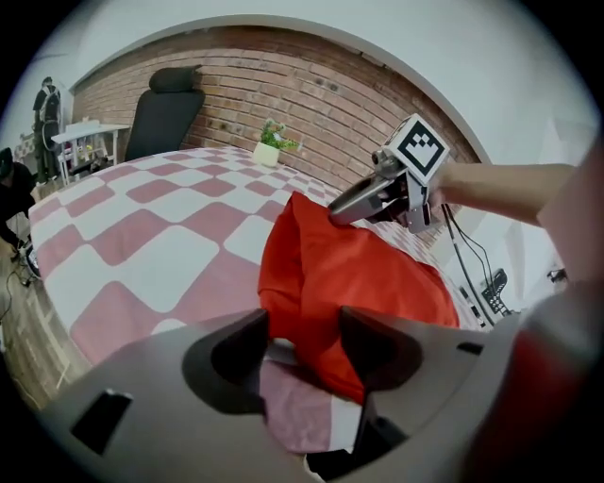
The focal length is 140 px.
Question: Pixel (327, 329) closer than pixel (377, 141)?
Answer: Yes

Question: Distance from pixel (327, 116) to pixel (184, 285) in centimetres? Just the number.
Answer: 78

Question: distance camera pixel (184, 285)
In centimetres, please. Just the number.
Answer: 10

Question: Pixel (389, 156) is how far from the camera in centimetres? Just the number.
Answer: 18

